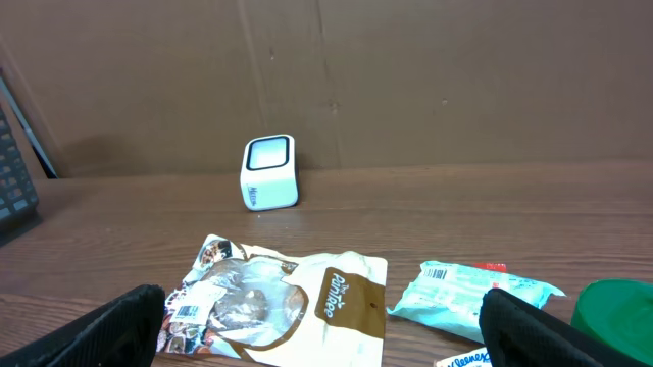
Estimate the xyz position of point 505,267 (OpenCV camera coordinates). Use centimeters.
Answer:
(19.2, 9.0, 34.7)

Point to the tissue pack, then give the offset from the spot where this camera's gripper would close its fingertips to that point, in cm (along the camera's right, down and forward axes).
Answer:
(464, 296), offset (12.4, 6.5, 19.4)

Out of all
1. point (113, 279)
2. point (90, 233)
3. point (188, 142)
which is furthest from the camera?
point (188, 142)

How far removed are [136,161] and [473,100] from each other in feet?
2.49

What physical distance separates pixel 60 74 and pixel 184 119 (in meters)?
0.33

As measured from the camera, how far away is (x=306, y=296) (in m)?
0.32

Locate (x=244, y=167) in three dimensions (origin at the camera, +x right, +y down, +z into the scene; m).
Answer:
(-0.132, -0.024, 0.553)

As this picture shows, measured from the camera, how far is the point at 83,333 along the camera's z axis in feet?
0.21

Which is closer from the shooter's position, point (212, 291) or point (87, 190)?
point (212, 291)

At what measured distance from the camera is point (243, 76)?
2.070ft

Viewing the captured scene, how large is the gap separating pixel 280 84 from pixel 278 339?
1.514ft

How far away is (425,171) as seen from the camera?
23.23 inches

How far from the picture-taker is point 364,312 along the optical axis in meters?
0.31

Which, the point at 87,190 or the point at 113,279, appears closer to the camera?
the point at 113,279

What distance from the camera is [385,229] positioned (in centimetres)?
44.7

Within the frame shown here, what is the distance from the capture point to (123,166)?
825mm

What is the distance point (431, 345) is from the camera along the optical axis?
0.926 ft

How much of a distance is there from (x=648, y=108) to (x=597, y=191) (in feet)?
0.50
